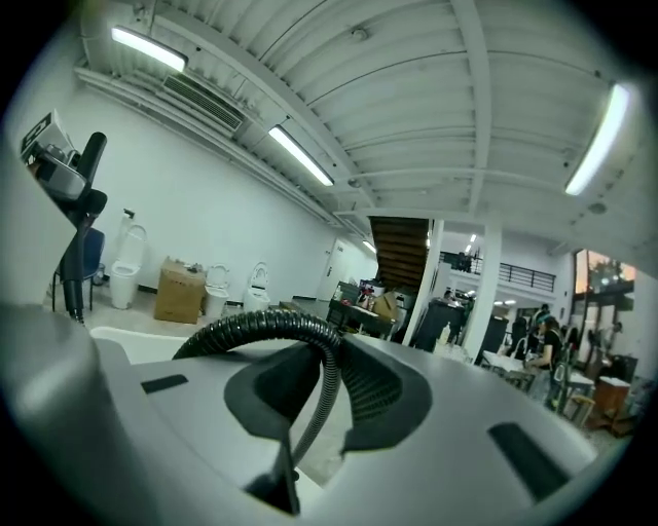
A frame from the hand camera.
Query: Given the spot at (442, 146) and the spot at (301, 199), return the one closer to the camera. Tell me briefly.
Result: The spot at (442, 146), it seems.
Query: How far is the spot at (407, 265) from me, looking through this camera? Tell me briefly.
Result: It's roughly 3.60 m from the lens.
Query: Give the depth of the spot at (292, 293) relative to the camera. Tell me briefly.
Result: Depth: 3.73 m.
